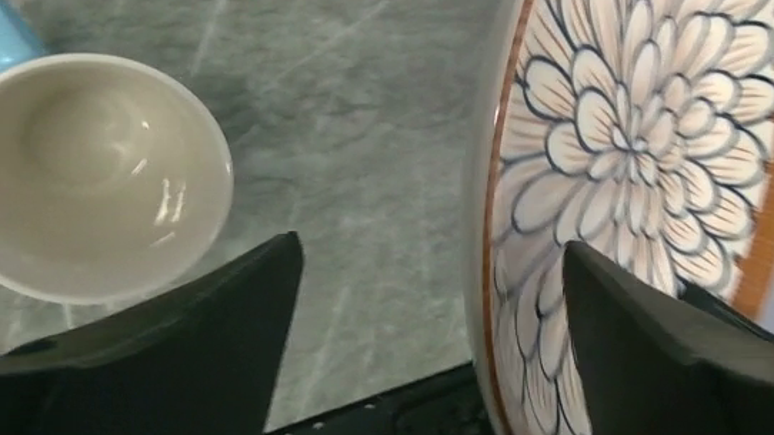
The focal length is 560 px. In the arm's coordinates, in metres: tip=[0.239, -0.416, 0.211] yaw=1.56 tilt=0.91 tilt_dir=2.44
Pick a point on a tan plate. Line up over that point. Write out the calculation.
Tan plate: at (646, 94)
Where the gripper would land: (214, 152)
Offset right in the picture ≈ 0.080 m
Offset up in the picture ≈ 0.039 m
Picture right, in the arm's axes = (cos(yaw), sin(yaw)) = (cos(1.56), sin(1.56)) = (0.011, 1.000)
Picture up, in the arm's axes = (-sin(yaw), cos(yaw)) = (-1.000, 0.011)
Move = offset right · picture right + offset up · picture up = 0.080 · (0.011, 1.000) + 0.039 · (-1.000, 0.011) = (-0.038, 0.080) m
New position = tip + move = (0.239, -0.416) + (-0.038, 0.080) = (0.201, -0.336) m
Distance to move = √((-0.038)² + 0.080²) = 0.089 m
Already lined up (within 0.02 m)? 0.089 ≥ 0.02, so no
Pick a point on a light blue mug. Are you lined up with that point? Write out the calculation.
Light blue mug: at (20, 46)
Where the gripper would land: (214, 152)
Offset right in the picture ≈ -0.078 m
Offset up in the picture ≈ 0.053 m
Picture right, in the arm's axes = (cos(yaw), sin(yaw)) = (cos(1.56), sin(1.56)) = (0.011, 1.000)
Picture up, in the arm's axes = (-sin(yaw), cos(yaw)) = (-1.000, 0.011)
Move = offset right · picture right + offset up · picture up = -0.078 · (0.011, 1.000) + 0.053 · (-1.000, 0.011) = (-0.054, -0.077) m
New position = tip + move = (0.239, -0.416) + (-0.054, -0.077) = (0.185, -0.493) m
Distance to move = √((-0.054)² + (-0.077)²) = 0.094 m
Lined up (within 0.02 m)? 0.094 ≥ 0.02, so no
